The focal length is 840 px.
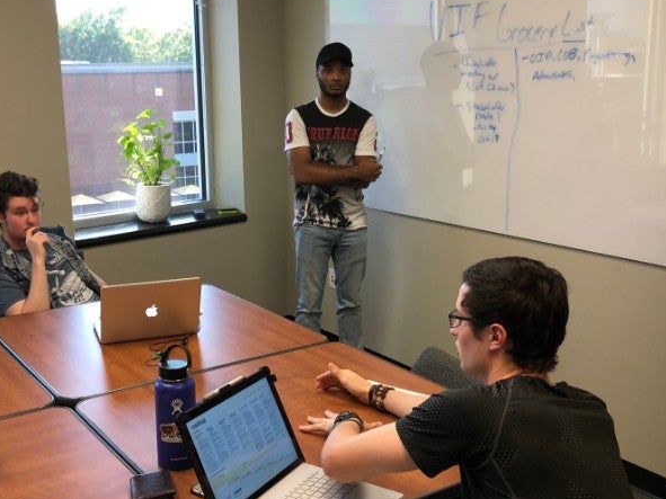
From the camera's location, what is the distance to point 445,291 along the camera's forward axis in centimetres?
410

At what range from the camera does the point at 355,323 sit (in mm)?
4287

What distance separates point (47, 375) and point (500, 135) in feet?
7.21

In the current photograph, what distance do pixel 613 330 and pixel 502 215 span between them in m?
0.70

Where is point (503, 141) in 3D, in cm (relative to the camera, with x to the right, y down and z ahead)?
(73, -47, 368)

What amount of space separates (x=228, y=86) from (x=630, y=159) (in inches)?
96.0

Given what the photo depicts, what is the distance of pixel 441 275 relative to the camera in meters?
4.11

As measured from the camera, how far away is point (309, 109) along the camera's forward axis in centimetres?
410

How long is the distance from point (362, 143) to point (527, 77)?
88cm

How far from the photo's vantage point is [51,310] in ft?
9.97

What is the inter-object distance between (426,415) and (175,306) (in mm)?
1311

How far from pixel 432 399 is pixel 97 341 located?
1.47 m

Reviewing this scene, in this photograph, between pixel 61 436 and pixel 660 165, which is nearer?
pixel 61 436

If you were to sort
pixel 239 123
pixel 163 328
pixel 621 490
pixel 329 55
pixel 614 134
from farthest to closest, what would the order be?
pixel 239 123, pixel 329 55, pixel 614 134, pixel 163 328, pixel 621 490

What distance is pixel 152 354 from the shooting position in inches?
101

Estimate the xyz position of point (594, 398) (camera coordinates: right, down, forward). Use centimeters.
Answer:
(50, 28, 162)

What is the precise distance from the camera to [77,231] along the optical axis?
4.43 meters

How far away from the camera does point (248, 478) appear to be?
167 centimetres

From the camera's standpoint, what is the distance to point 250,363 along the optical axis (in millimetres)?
2483

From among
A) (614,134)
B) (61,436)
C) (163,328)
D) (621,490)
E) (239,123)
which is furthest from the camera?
(239,123)

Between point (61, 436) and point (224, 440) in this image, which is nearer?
point (224, 440)

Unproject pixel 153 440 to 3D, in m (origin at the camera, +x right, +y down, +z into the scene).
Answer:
(-0.43, 0.46, 1.97)

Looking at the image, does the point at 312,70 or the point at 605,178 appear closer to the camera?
the point at 605,178
